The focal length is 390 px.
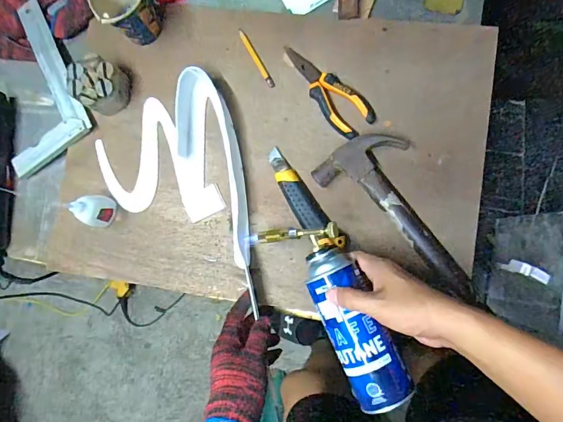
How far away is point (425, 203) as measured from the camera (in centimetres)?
53.4

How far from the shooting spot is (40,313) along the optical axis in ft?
4.499

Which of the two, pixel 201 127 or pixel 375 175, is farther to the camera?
pixel 201 127

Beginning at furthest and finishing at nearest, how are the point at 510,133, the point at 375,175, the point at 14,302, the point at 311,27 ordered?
the point at 14,302, the point at 510,133, the point at 311,27, the point at 375,175

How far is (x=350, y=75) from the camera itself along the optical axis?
0.556 metres

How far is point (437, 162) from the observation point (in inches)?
20.98

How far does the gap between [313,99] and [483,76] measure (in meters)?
0.225

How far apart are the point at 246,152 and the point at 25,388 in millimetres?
1374

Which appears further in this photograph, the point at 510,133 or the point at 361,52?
the point at 510,133

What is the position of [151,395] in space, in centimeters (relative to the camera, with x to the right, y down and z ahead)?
(-44.3, 62.7, 134.0)

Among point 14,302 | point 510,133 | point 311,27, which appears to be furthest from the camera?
point 14,302

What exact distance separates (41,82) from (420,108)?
59.8cm

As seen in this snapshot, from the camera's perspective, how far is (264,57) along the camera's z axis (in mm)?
573

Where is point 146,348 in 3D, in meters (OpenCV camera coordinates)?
(-0.464, 0.473, 1.352)

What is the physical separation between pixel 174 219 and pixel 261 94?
0.223 m

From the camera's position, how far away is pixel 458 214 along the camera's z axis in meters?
0.525

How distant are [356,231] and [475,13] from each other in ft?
1.140

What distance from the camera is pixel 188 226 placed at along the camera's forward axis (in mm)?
574

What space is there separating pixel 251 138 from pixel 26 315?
126.9 cm

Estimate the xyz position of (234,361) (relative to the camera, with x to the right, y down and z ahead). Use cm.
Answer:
(-5.3, 17.1, 44.6)

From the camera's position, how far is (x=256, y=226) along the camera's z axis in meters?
0.557

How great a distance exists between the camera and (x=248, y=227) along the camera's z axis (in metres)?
0.558
